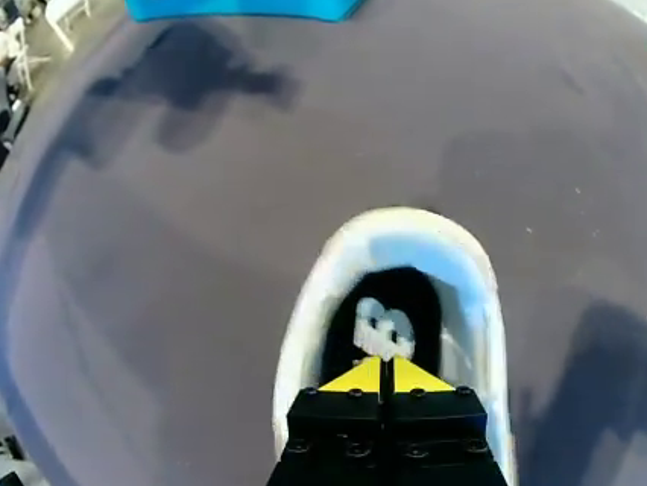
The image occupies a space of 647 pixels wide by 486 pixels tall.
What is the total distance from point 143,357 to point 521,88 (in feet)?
1.269

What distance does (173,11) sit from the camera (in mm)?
320

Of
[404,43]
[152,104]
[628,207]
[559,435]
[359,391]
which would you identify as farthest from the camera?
[152,104]

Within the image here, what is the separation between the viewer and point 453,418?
0.068 metres

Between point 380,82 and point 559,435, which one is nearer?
point 559,435

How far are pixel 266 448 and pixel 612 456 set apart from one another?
26.4 centimetres

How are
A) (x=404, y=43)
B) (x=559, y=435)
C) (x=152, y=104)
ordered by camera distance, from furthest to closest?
1. (x=152, y=104)
2. (x=404, y=43)
3. (x=559, y=435)

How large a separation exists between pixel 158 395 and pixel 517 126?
0.352 metres

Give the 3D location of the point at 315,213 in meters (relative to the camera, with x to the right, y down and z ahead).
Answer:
(-0.006, -0.020, 0.216)

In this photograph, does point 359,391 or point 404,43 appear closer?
point 359,391

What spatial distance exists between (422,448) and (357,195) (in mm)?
172

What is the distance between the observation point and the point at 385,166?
8.54 inches

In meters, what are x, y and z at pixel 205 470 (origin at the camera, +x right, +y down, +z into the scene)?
(-0.098, 0.166, 0.184)

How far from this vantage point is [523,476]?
0.144 m

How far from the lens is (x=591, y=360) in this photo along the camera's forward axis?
154mm

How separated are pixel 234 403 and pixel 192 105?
254mm

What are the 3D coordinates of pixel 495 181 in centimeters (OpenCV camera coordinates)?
(12.1, -4.5, 20.0)

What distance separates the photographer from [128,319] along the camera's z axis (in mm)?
224

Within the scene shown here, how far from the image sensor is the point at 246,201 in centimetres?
22.8

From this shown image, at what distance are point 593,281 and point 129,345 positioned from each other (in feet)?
1.183

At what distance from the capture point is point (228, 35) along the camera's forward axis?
291 millimetres

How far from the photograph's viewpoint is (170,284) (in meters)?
0.223
